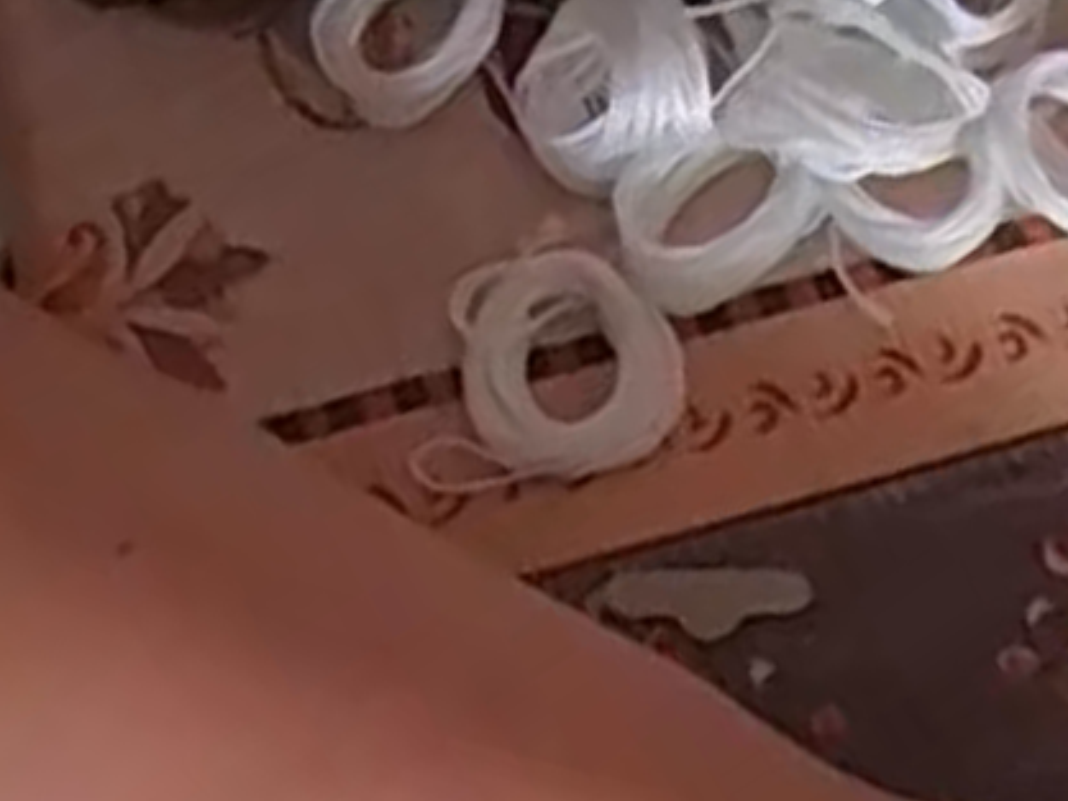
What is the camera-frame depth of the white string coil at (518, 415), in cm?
29.3
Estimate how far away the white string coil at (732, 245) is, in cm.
29.9
